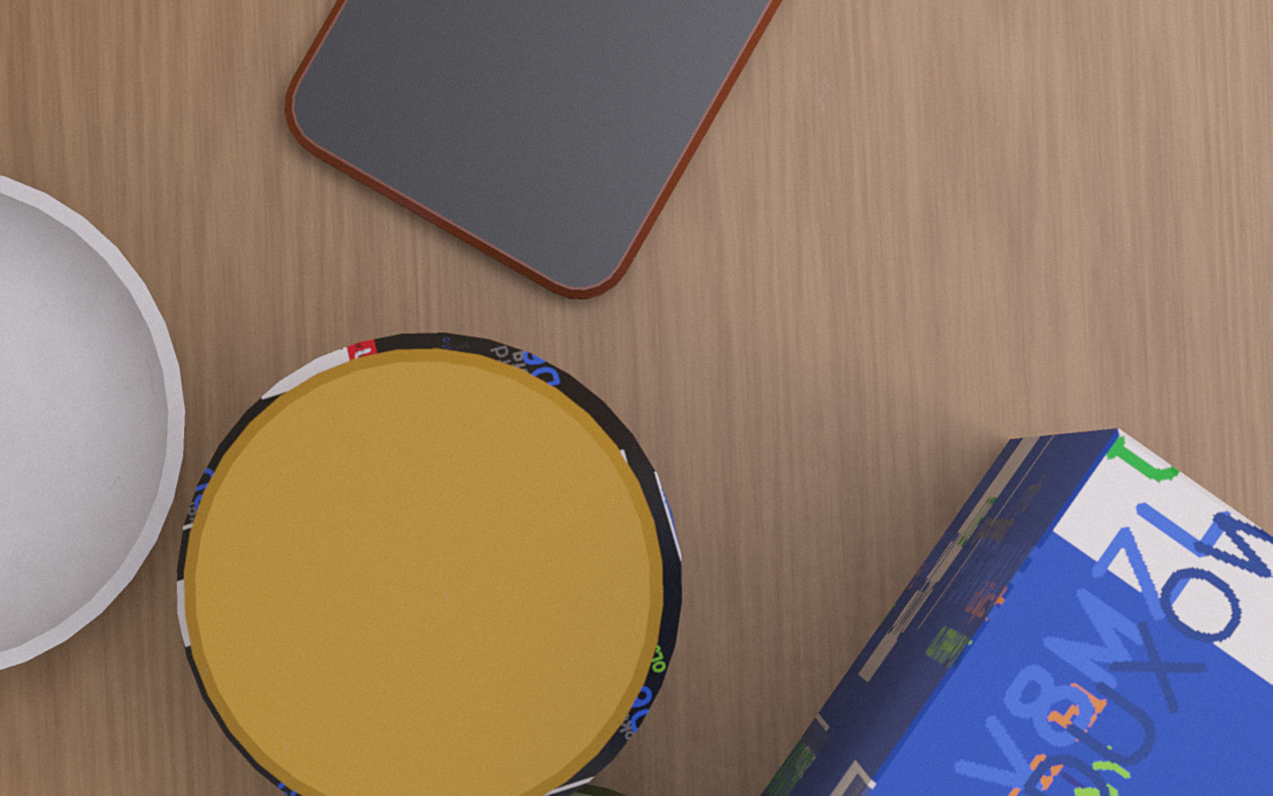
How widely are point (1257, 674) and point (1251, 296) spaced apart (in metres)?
0.178

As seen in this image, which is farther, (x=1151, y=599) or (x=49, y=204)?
(x=49, y=204)

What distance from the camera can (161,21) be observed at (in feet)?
2.419

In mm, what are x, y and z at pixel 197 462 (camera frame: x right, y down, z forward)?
(-83, 12, 736)

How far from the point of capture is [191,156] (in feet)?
2.417

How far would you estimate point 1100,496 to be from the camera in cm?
57.1

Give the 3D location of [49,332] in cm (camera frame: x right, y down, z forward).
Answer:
(-11.0, -1.2, 73.2)

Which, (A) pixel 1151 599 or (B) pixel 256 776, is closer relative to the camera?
(A) pixel 1151 599

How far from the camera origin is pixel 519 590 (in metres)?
0.599

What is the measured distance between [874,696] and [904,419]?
0.321ft

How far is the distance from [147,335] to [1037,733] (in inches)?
8.44

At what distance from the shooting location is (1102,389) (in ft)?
2.415

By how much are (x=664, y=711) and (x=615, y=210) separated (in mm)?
95

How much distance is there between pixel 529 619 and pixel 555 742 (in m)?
0.019

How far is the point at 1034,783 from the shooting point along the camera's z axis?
1.870 ft

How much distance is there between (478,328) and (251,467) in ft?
0.465

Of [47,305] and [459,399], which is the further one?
[47,305]

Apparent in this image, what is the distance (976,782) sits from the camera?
57.0 cm

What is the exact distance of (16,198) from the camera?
70.7cm

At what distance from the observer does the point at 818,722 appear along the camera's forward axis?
718 mm

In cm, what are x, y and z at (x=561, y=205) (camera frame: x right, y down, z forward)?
(-1.4, -3.6, 72.8)
